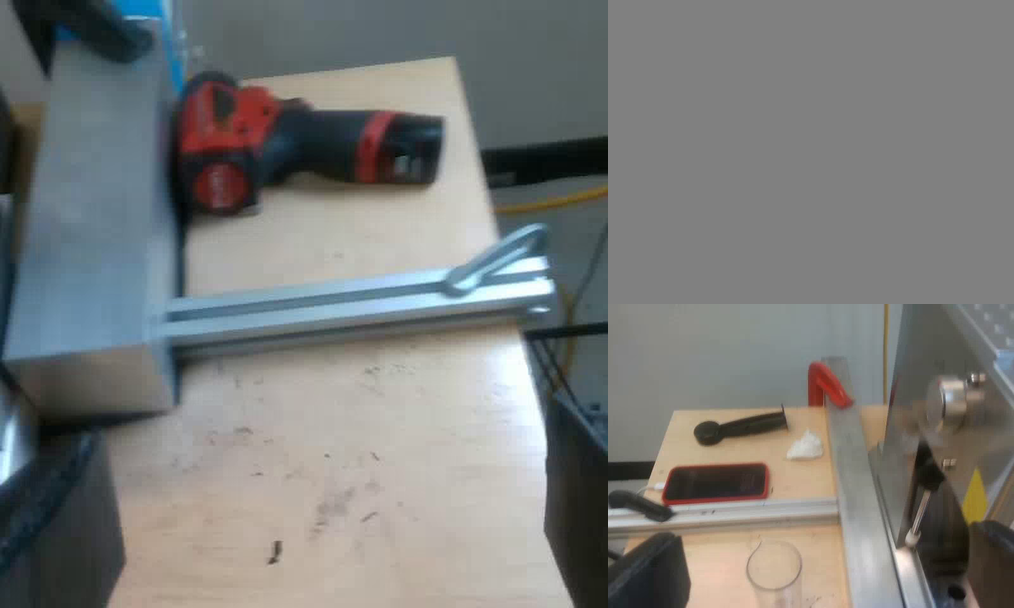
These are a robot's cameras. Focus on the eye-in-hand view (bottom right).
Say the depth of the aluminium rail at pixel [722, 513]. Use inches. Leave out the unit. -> 19.8
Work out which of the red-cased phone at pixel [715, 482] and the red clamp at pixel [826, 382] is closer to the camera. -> red-cased phone
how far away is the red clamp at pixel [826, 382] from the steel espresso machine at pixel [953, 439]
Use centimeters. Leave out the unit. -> 40.3
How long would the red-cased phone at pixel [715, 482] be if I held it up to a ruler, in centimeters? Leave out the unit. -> 14.8
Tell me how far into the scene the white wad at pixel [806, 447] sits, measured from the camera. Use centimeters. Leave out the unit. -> 59.4
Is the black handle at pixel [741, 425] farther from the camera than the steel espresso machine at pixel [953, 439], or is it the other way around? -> black handle
